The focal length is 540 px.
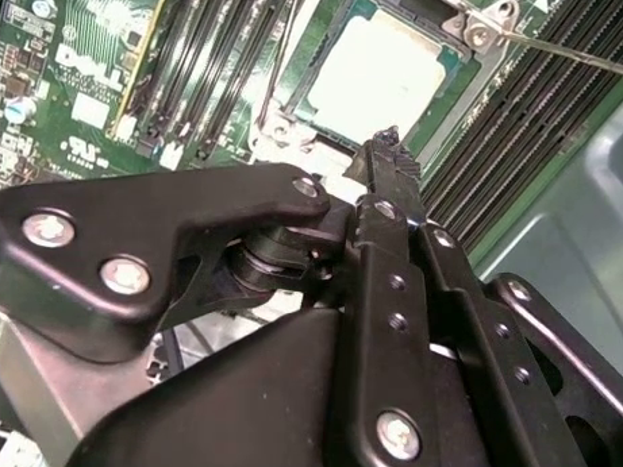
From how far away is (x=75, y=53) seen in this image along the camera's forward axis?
207 mm

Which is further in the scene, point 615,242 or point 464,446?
point 615,242

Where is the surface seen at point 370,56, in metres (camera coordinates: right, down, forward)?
(0.022, -0.065, 0.192)

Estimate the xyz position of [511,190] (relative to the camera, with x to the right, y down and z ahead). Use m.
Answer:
(0.087, -0.018, 0.227)

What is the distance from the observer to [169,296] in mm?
76

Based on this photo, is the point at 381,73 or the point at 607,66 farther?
the point at 381,73

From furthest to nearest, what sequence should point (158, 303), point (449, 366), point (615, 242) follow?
point (615, 242) → point (449, 366) → point (158, 303)

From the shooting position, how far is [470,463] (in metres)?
0.08

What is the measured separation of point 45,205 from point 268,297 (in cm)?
5.1

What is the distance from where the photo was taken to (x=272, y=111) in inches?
8.35

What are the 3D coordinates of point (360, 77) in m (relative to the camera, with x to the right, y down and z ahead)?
(0.018, -0.059, 0.197)

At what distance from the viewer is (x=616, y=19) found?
0.600 feet

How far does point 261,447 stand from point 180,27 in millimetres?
171

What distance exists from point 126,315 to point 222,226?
0.102 ft

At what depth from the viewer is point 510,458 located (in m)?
0.07

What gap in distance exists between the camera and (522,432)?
75 mm

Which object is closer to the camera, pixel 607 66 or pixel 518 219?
pixel 607 66

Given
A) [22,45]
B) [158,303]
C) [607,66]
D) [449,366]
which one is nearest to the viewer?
[158,303]

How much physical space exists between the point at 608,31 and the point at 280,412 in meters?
0.19

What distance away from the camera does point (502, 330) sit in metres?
0.10

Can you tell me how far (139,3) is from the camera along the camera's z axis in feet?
0.64

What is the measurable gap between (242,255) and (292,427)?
0.05 meters

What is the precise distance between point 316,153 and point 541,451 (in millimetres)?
162
